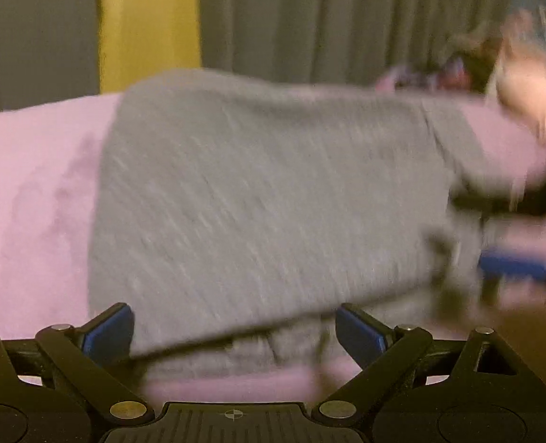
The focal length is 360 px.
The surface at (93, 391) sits 63mm from the camera.
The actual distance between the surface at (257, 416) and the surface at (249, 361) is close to 98mm.
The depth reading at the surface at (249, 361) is 155mm.
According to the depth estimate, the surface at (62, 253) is 226mm from the camera.
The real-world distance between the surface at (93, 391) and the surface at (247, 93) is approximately 254mm.
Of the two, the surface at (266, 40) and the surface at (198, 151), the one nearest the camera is the surface at (198, 151).
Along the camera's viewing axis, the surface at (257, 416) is 61mm out.
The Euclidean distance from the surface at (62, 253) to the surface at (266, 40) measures 1051mm.
